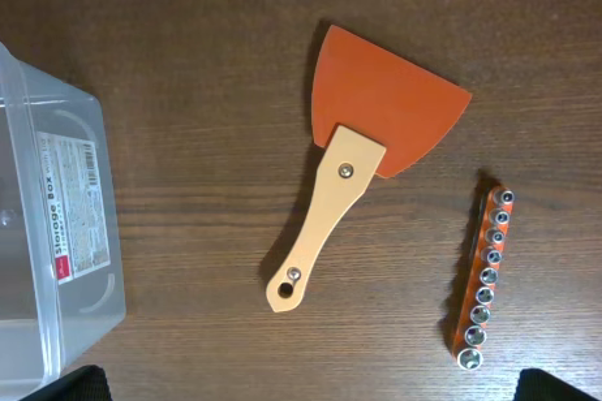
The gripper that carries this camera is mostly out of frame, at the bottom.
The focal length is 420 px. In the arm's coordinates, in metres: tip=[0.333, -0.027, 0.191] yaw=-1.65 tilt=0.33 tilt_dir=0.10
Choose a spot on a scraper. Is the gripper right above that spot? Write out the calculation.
Scraper: pixel (387, 108)
Spot straight below the gripper: (327, 253)
Offset right in the image ≈ 0.038 m
Offset up in the image ≈ 0.096 m
Image right, in the arm's axes = (cos(yaw), sin(yaw)) = (cos(-1.65), sin(-1.65)) = (-0.079, -0.997)
Image up, in the arm's axes = (-sin(yaw), cos(yaw)) = (0.997, -0.079)
Move = offset right · image right + offset up · image up = 0.038 · (-0.079, -0.997) + 0.096 · (0.997, -0.079) = (0.093, -0.045) m
Goal = tip + move = (0.333, -0.027) + (0.093, -0.045) = (0.426, -0.072) m
Length of the move = √(0.093² + (-0.045)²) = 0.103 m
Lined up (within 0.02 m)? 0.103 ≥ 0.02, so no
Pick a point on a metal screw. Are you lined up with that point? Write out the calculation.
Metal screw: pixel (344, 169)
Spot straight below the gripper: (327, 253)
Offset right in the image ≈ 0.012 m
Offset up in the image ≈ 0.057 m
Image right, in the arm's axes = (cos(yaw), sin(yaw)) = (cos(-1.65), sin(-1.65)) = (-0.079, -0.997)
Image up, in the arm's axes = (-sin(yaw), cos(yaw)) = (0.997, -0.079)
Move = offset right · image right + offset up · image up = 0.012 · (-0.079, -0.997) + 0.057 · (0.997, -0.079) = (0.056, -0.016) m
Goal = tip + move = (0.333, -0.027) + (0.056, -0.016) = (0.389, -0.043) m
Length of the move = √(0.056² + (-0.016)²) = 0.058 m
Lined up (within 0.02 m)? 0.058 ≥ 0.02, so no
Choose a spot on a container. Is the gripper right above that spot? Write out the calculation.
Container: pixel (8, 297)
Spot straight below the gripper: (327, 253)
Offset right in the image ≈ -0.241 m
Offset up in the image ≈ -0.038 m
Image right, in the arm's axes = (cos(yaw), sin(yaw)) = (cos(-1.65), sin(-1.65)) = (-0.079, -0.997)
Image up, in the arm's axes = (-sin(yaw), cos(yaw)) = (0.997, -0.079)
Move = offset right · image right + offset up · image up = -0.241 · (-0.079, -0.997) + (-0.038) · (0.997, -0.079) = (-0.019, 0.243) m
Goal = tip + move = (0.333, -0.027) + (-0.019, 0.243) = (0.314, 0.216) m
Length of the move = √((-0.019)² + 0.243²) = 0.244 m
Lined up (within 0.02 m)? 0.244 ≥ 0.02, so no
